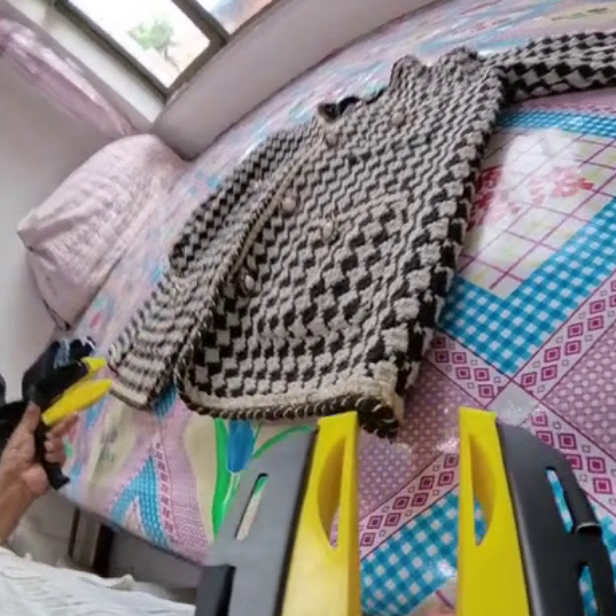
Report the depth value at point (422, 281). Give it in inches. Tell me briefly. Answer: In this image, the depth of point (422, 281) is roughly 7.7 inches.
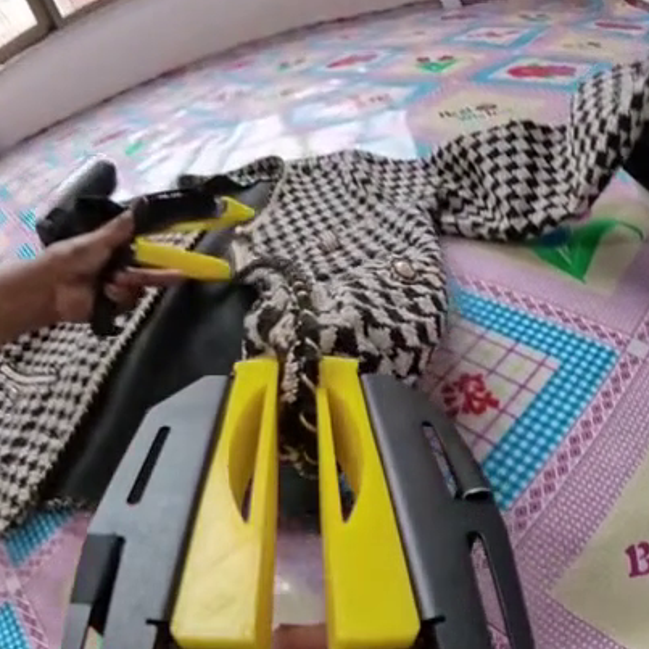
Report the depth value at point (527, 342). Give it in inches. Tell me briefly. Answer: In this image, the depth of point (527, 342) is roughly 13.5 inches.
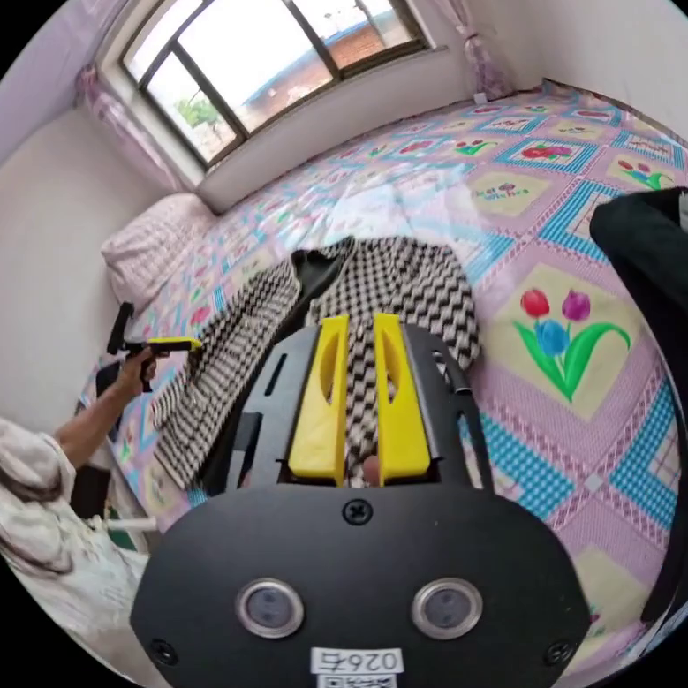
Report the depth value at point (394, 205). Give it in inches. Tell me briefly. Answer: In this image, the depth of point (394, 205) is roughly 20.5 inches.
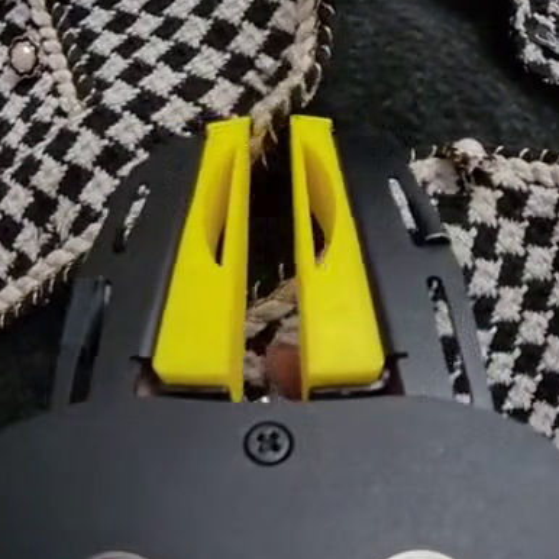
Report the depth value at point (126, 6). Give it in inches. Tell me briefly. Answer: In this image, the depth of point (126, 6) is roughly 5.6 inches.
